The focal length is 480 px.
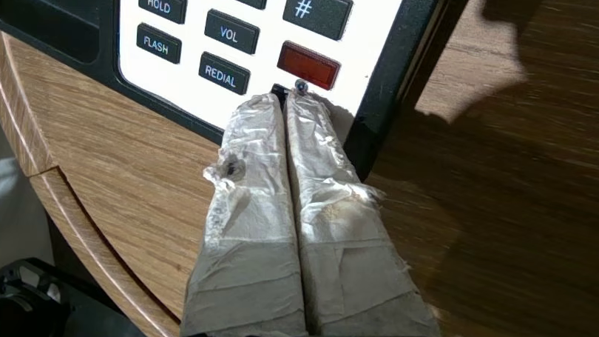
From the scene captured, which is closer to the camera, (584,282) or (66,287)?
(584,282)

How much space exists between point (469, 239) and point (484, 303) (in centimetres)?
2.4

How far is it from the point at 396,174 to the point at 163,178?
9.3 centimetres

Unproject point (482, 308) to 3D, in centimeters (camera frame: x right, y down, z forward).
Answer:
(5.9, 4.6, 16.9)

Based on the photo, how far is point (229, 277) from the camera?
0.078m

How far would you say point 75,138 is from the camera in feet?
0.665

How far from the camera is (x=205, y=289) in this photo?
0.250 feet

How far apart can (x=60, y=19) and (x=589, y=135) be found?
163 millimetres

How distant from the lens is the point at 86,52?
0.478ft

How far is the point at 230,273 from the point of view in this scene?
0.259ft

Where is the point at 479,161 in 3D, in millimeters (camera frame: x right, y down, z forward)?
(52, -2, 147)

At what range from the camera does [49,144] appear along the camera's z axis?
21.1 cm

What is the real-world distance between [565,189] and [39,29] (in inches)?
6.68

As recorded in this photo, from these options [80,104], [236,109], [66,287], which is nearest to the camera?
[236,109]

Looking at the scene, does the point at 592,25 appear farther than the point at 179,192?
No

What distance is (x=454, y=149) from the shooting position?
0.488 feet

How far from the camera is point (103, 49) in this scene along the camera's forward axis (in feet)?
0.452

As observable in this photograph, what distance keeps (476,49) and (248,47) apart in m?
0.062

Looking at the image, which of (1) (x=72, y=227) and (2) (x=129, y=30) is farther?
(1) (x=72, y=227)

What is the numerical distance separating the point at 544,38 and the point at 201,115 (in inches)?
3.64

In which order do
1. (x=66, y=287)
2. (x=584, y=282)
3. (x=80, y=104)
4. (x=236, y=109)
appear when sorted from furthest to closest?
(x=66, y=287) > (x=80, y=104) > (x=584, y=282) > (x=236, y=109)

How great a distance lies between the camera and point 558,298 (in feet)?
0.517

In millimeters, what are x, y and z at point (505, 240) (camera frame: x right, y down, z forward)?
(62, 22, 156)
